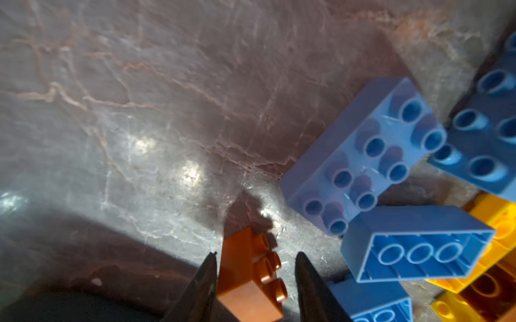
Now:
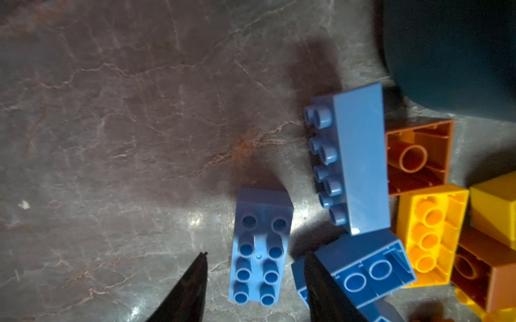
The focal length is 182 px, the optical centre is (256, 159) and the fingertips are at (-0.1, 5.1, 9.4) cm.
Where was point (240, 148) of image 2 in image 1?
[414, 24]
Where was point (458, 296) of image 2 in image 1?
[436, 308]
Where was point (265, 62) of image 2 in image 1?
out of view
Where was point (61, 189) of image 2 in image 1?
out of view
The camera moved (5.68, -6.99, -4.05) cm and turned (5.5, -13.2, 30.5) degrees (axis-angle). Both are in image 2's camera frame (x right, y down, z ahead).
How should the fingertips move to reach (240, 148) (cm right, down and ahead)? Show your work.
Same point in image 1: (414, 24)
Lens distortion: small
Corrected for the turn = (414, 24) rotated by (-5.5, 13.2, -30.5) degrees = (376, -50)
Disparity in y = -50 − 148 = -198 px
Pixels from centre = -50 − 159 = -209 px
Depth = (focal length × move down − pixels from centre × move ahead) ÷ disparity = (182 × (-6.99) − (-209) × (-4.05)) ÷ (-198) = (-1272.18 − 846.45) ÷ (-198) = -2118.63 ÷ (-198) = 10.7 cm
Right of the camera = (x − centre x) × depth ÷ focal length = (240 − 256) × 10.7 ÷ 182 = -0.9 cm
Down from the camera = (y − centre y) × depth ÷ focal length = (148 − 159) × 10.7 ÷ 182 = -0.6 cm
Offset = (right, down, depth) − fingertips = (-0.9, -0.6, 10.7) − (-0.1, 5.1, 9.4) = (-0.8, -5.7, 1.3) cm
Would the fingertips close on that exact spot? no
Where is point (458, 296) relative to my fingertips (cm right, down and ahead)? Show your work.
Same point in image 1: (436, 308)
Lens distortion: small
Corrected for the turn = (436, 308) rotated by (-5.5, 13.2, -30.5) degrees = (664, 222)
Disparity in x = 664 − 458 = 206 px
Pixels from centre = 664 − 256 = 408 px
Depth = (focal length × move right − pixels from centre × move ahead) ÷ disparity = (182 × 5.68 − 408 × (-4.05)) ÷ 206 = (1033.76 − (-1652.4)) ÷ 206 = 2686.16 ÷ 206 = 13.0 cm
Right of the camera ≈ 14.5 cm
Down from the camera ≈ 9.2 cm
Offset = (right, down, depth) − fingertips = (14.5, 9.2, 13.0) − (-0.1, 5.1, 9.4) = (14.6, 4.1, 3.6) cm
Would the fingertips close on that exact spot? no
